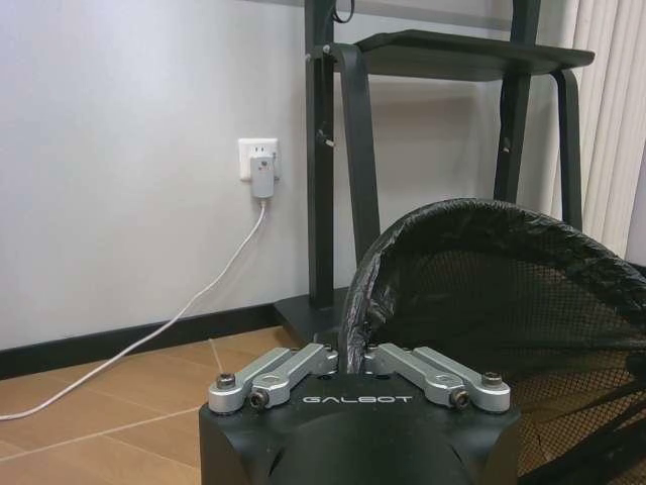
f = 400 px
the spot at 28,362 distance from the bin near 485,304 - 83.9 cm.
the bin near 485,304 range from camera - 27.0 cm.
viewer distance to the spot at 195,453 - 57.4 cm.
